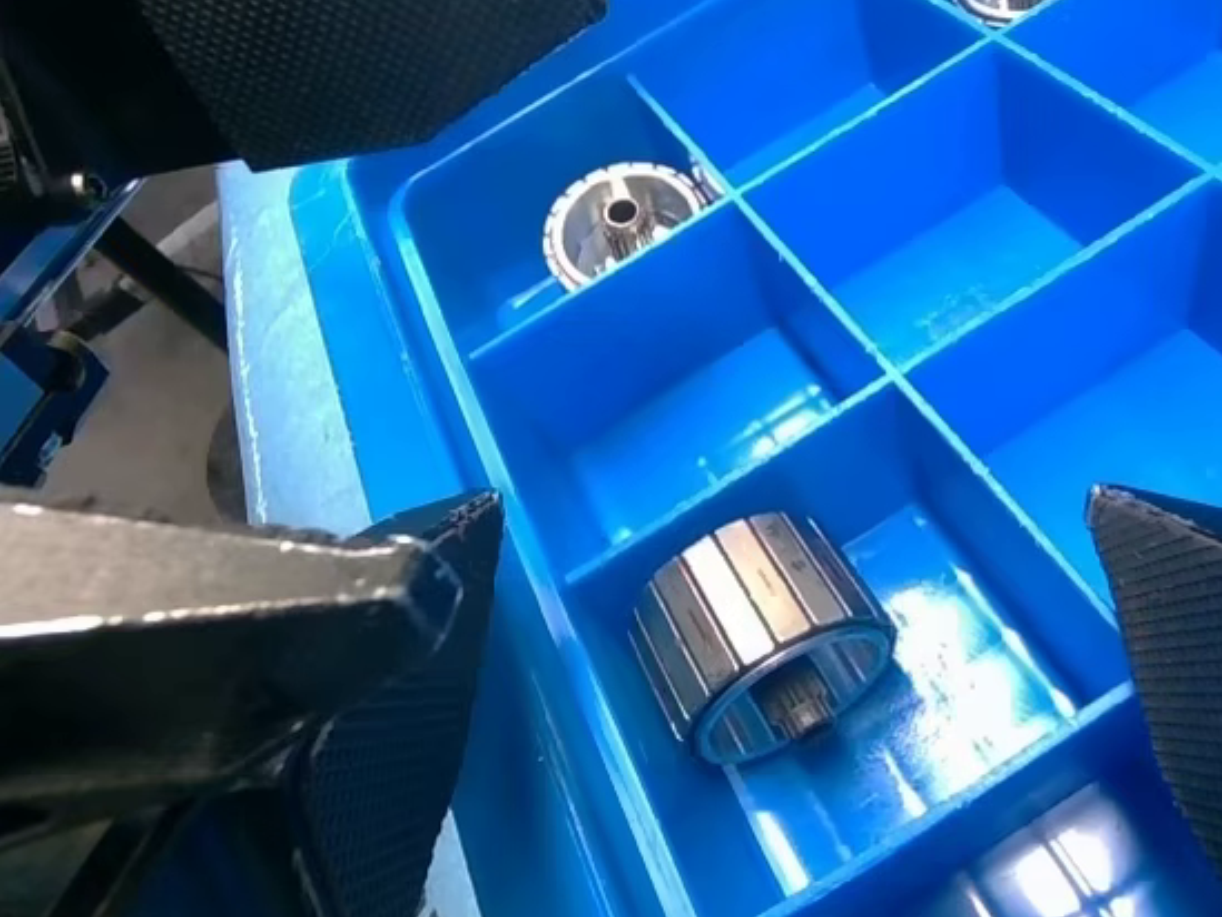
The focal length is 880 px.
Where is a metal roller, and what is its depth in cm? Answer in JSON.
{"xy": [760, 635], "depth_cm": 11.4}
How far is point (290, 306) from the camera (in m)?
0.25
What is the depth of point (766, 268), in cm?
15.6
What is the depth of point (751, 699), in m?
0.12
